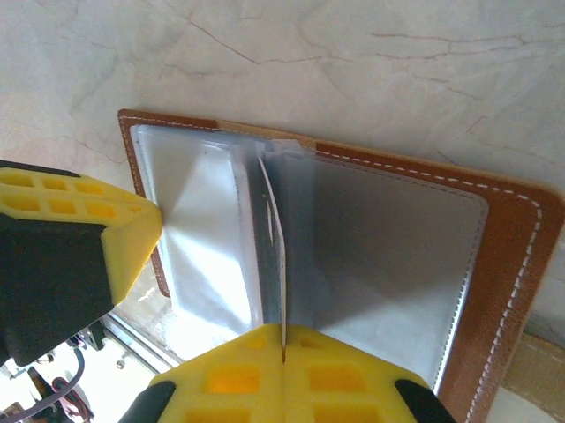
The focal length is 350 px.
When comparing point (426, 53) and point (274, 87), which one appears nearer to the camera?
point (426, 53)

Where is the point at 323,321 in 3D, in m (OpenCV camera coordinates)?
(0.017, 0.041, 0.131)

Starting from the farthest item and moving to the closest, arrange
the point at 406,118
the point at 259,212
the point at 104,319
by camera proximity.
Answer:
1. the point at 104,319
2. the point at 259,212
3. the point at 406,118

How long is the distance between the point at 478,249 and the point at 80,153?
0.206 metres

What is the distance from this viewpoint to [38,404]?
1.077 feet

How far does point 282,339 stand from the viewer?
7.9 centimetres

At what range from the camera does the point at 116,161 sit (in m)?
0.180

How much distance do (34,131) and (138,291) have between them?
0.415ft

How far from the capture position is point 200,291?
16.0 cm

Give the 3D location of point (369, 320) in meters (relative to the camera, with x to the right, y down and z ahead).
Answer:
(0.031, 0.036, 0.117)

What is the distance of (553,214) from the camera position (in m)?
0.074

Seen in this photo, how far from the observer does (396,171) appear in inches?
3.57

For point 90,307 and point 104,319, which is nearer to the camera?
point 90,307

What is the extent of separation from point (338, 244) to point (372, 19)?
0.063 m

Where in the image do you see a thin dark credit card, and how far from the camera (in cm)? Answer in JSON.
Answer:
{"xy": [267, 220], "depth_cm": 12.1}

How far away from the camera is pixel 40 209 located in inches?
4.42

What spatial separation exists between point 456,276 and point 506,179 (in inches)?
1.14

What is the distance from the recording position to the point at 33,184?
0.411 ft
